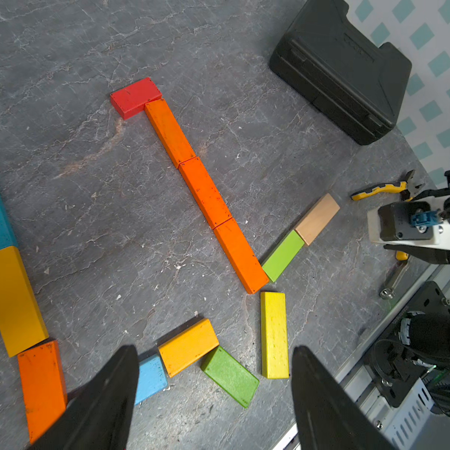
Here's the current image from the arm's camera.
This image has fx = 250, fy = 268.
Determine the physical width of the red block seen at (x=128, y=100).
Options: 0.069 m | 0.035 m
0.035 m
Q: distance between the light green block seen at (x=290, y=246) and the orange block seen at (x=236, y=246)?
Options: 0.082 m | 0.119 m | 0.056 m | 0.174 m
0.082 m
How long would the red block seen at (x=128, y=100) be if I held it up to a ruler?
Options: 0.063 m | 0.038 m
0.063 m
